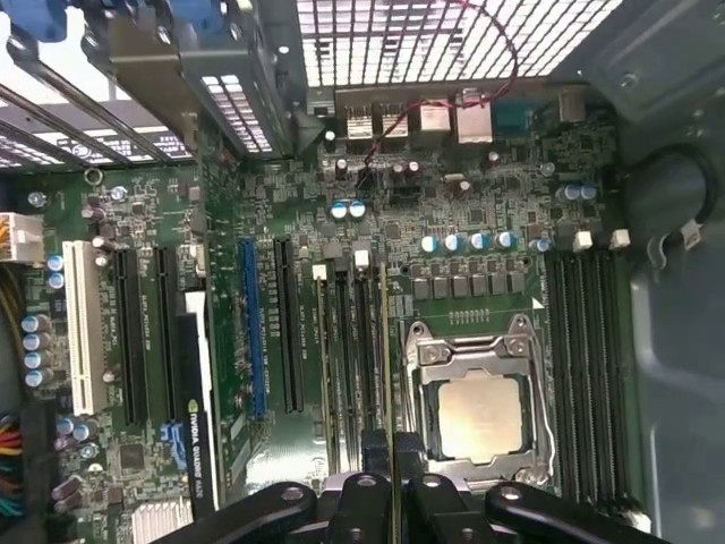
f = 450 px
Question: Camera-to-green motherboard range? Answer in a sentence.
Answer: The distance between the lens and the green motherboard is 23.0cm.

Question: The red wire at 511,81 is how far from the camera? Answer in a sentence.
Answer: The camera's distance to the red wire at 511,81 comes out to 20.7cm.

